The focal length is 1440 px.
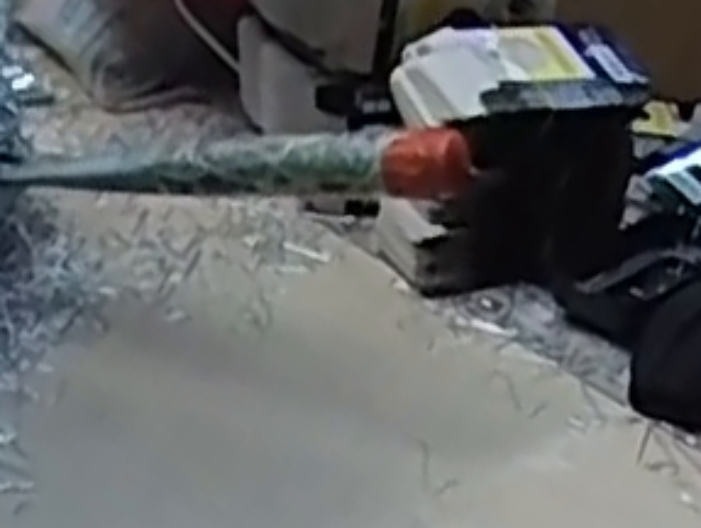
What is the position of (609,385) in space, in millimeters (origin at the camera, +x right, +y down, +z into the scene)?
(116, 54, 649)

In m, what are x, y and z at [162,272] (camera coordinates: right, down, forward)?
(-0.091, 0.004, 0.711)

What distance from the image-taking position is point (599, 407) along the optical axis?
2.075 ft

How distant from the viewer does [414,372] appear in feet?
2.118

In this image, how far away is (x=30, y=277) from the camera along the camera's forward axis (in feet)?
2.250

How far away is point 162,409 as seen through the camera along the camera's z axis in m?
0.618

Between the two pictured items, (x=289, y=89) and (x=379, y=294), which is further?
(x=289, y=89)

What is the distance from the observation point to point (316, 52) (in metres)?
0.745

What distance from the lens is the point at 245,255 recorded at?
0.729 meters

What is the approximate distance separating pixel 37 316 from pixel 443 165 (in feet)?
0.692

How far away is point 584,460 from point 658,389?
0.046 m

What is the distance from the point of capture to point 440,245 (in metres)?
0.702

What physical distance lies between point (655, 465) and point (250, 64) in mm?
367

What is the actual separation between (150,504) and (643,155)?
1.349 ft

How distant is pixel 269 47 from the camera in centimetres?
80.9

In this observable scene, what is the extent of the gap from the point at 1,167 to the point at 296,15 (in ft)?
0.589

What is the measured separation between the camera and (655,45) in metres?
0.961

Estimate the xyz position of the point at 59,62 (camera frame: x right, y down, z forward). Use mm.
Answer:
(-185, -129, 926)

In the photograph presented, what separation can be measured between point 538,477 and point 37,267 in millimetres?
262
